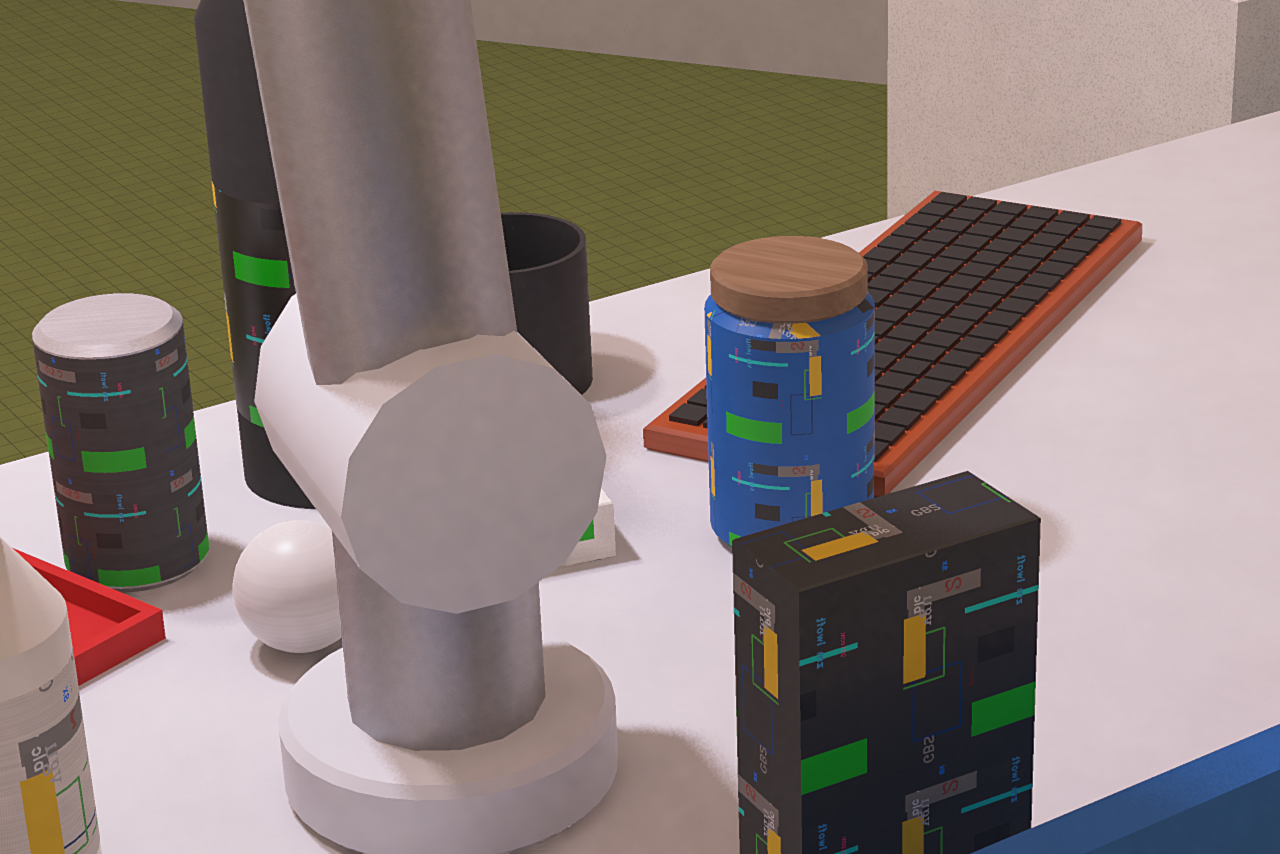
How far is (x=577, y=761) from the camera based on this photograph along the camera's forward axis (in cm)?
103.9

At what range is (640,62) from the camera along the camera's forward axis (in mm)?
4855

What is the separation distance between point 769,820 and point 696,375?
532 mm

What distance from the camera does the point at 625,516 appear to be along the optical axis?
1286 millimetres

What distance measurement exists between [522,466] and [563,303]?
403 millimetres

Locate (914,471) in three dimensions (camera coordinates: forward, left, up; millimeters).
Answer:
(1317, -132, -21)

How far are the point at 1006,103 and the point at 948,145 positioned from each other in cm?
10.1

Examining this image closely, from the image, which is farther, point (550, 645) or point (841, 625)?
point (550, 645)

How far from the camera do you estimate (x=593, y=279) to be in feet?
12.95

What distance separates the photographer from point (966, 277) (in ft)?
4.89

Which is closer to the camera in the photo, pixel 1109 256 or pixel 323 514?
pixel 323 514

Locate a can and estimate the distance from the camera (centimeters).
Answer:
(122, 440), 120.0 centimeters

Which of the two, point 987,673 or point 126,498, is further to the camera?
point 126,498

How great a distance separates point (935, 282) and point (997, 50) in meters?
0.95

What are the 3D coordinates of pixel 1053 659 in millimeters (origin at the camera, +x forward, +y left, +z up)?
(1153, -174, -98)

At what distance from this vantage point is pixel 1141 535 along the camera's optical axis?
1250 millimetres

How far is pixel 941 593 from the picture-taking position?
89.2 cm

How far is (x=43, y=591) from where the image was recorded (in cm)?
97.8
